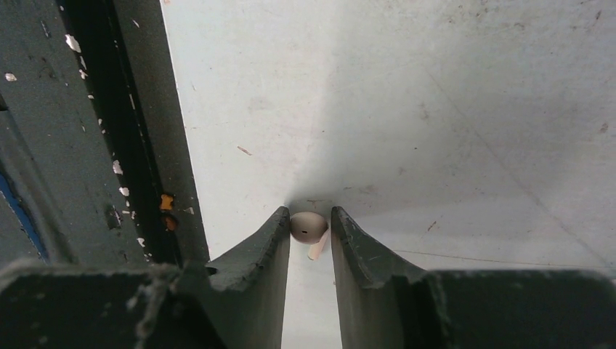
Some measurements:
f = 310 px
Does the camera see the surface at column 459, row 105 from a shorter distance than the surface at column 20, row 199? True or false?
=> true
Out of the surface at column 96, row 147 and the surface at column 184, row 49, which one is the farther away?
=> surface at column 96, row 147
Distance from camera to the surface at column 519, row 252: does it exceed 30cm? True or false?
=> false
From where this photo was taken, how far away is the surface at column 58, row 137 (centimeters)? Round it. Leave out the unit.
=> 14
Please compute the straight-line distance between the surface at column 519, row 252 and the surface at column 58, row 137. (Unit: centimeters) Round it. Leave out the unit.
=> 22
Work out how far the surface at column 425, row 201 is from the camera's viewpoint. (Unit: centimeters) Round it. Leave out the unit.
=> 14
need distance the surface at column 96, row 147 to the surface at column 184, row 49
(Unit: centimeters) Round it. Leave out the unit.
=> 6
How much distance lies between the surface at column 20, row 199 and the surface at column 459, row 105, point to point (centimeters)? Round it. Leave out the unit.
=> 21
